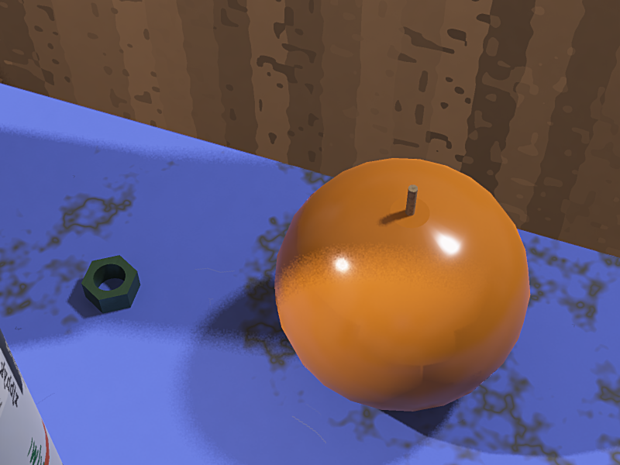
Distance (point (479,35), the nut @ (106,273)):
44.0 centimeters
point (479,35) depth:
71.2 centimeters
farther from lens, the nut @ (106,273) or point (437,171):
the nut @ (106,273)
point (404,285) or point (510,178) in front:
point (404,285)
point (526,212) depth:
83.7 centimeters
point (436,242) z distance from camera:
27.2 centimeters
